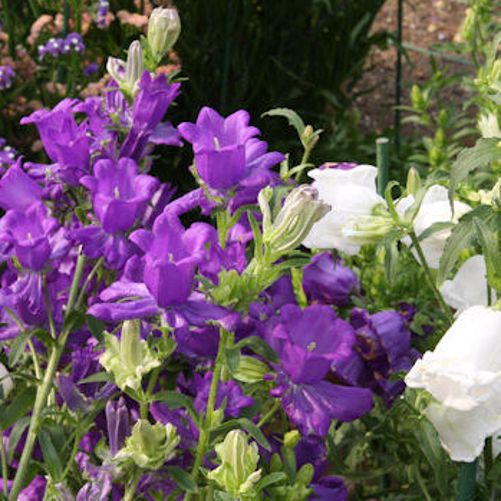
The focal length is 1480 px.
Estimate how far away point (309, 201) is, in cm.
82.1
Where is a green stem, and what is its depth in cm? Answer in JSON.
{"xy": [431, 277], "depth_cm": 94.2}
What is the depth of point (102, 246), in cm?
91.1
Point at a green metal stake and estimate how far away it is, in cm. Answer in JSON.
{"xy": [382, 164], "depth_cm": 118.7}
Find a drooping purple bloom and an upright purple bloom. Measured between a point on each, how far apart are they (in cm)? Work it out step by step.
Drooping purple bloom: at (313, 366), depth ≈ 90.1 cm
Upright purple bloom: at (220, 147), depth ≈ 94.3 cm
Gap in the image plane ≈ 14.7 cm
Depth gap = 94.3 − 90.1 = 4.2 cm
Distance = √(gap in the image plane² + depth gap²) = √(14.7² + 4.2²) = 15.3 cm
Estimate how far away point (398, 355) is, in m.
1.02
